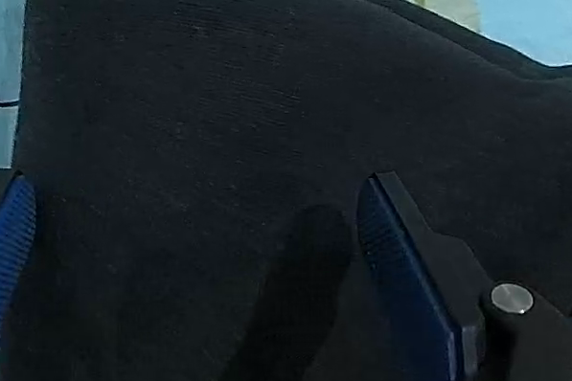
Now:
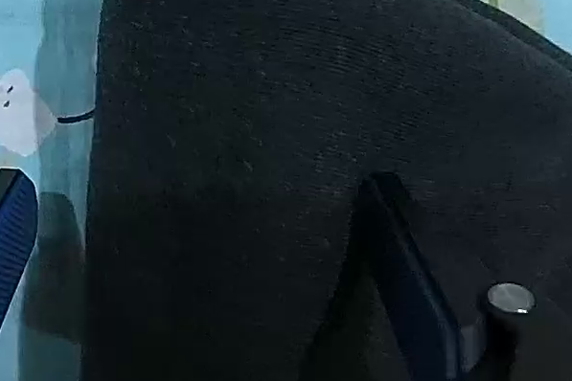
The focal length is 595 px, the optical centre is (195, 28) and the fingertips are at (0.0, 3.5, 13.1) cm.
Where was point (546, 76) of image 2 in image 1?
[470, 66]
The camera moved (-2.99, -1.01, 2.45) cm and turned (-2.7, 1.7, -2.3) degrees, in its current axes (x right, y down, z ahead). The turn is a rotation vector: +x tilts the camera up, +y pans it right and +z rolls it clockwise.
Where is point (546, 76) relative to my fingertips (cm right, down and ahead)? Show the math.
Same point in image 1: (470, 66)
Lens distortion: too large to triangulate
Estimated depth ~ 14.1 cm
Right of the camera ~ 9.5 cm
Down from the camera ~ 1.3 cm
From the fingertips = (right, down, depth) - fingertips = (9.5, 1.3, 14.1) - (0.0, 3.5, 13.1) = (9.5, -2.2, 1.0) cm
Would the fingertips close on that exact spot? no
